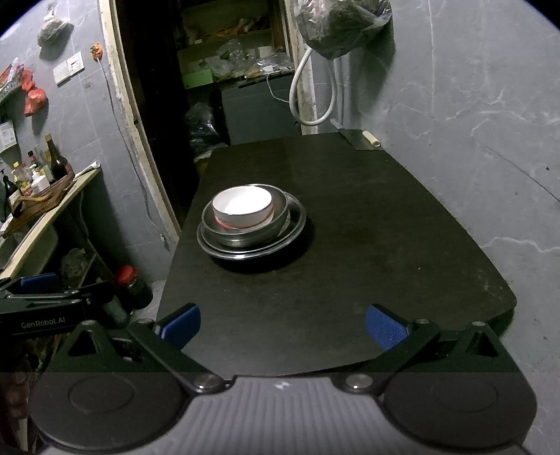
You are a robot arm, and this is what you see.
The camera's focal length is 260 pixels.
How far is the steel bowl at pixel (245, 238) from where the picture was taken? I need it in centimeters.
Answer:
31.9 cm.
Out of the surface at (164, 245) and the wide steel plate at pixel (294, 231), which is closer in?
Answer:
The wide steel plate at pixel (294, 231).
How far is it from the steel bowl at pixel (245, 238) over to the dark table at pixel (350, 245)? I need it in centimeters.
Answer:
14.3 cm.
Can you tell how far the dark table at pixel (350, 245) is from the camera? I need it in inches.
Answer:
13.8 in.
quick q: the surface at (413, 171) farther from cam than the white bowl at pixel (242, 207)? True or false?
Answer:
True.
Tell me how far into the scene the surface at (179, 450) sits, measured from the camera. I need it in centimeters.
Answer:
3.1 cm.
